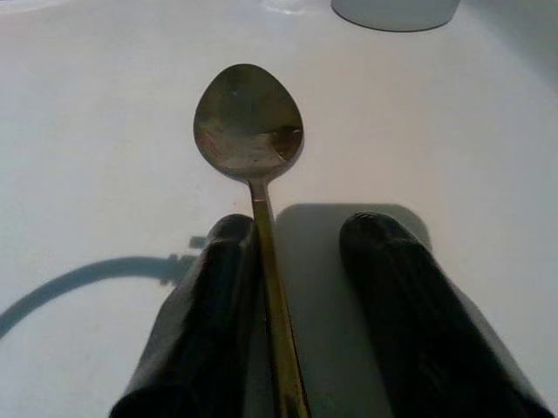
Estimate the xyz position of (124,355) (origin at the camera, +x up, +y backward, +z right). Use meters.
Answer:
(-0.037, -0.086, -0.038)

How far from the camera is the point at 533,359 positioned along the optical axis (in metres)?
0.084

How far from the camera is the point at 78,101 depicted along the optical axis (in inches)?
6.09

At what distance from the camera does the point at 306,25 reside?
7.85 inches

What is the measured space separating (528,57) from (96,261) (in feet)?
0.667

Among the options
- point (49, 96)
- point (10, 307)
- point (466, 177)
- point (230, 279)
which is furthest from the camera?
point (49, 96)

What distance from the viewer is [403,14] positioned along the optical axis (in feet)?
0.662

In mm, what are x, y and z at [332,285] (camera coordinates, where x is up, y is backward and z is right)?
(-21, -92, 14)

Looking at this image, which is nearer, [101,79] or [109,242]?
[109,242]

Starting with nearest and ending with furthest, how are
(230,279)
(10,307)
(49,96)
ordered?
(230,279)
(10,307)
(49,96)

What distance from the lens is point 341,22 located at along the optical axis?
20.2 centimetres

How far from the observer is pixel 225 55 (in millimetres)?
172

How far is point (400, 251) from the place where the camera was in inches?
2.98

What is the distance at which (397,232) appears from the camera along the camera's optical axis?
92mm

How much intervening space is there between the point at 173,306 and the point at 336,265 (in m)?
0.045

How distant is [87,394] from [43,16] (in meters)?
0.225

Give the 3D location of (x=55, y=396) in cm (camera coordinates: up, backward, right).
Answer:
(-4.4, -8.1, -5.1)

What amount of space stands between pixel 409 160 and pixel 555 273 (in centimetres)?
5.6

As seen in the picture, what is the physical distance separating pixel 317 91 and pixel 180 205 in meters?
0.077

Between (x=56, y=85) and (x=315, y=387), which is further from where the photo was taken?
(x=56, y=85)

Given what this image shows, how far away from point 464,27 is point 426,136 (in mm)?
100

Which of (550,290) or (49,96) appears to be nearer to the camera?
(550,290)

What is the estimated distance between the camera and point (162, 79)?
0.522ft
